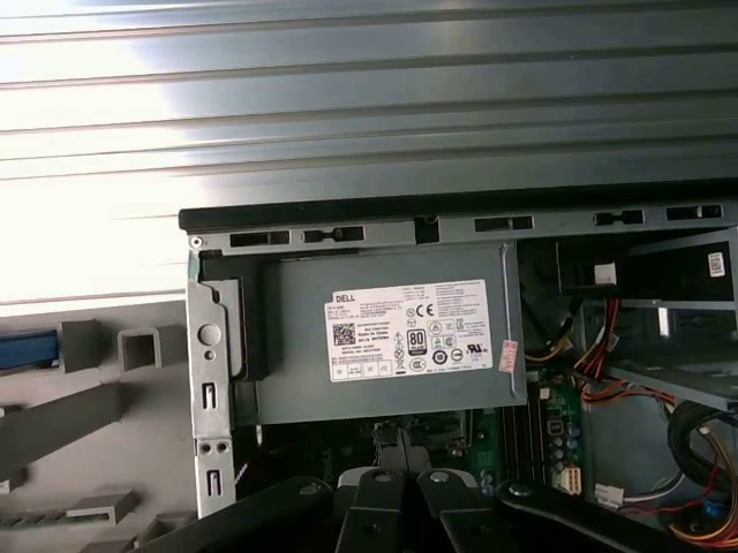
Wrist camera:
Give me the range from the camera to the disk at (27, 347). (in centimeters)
roughly 29.6 cm
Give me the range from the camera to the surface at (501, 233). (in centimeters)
roughly 21.1 cm
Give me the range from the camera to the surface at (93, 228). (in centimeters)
roughly 37.0 cm
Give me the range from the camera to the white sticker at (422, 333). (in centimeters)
roughly 21.7 cm
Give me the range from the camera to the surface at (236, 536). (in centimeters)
roughly 9.1 cm
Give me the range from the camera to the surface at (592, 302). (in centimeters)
roughly 36.4 cm
